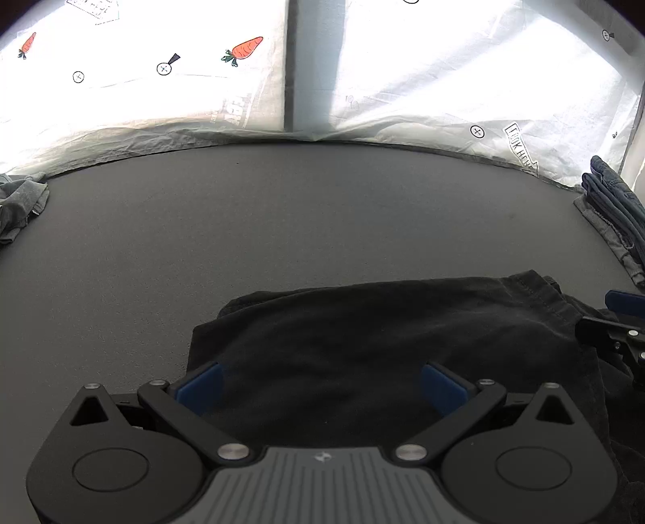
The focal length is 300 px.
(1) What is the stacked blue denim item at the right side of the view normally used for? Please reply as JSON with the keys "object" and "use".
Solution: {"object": "folded denim garment", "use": "being worn as clothing"}
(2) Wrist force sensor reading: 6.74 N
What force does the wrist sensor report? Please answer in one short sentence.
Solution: The wrist sensor reports a force of 6.74 N.
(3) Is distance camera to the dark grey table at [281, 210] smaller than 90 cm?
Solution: yes
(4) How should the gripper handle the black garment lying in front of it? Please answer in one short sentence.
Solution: It should pinch the fabric gently by an edge and lift it slowly to avoid bunching it up.
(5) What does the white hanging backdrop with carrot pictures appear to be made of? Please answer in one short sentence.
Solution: It appears to be made of thin, translucent fabric or plastic sheeting.
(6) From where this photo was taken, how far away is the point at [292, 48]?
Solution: The camera is 33.7 cm from the point at [292, 48].
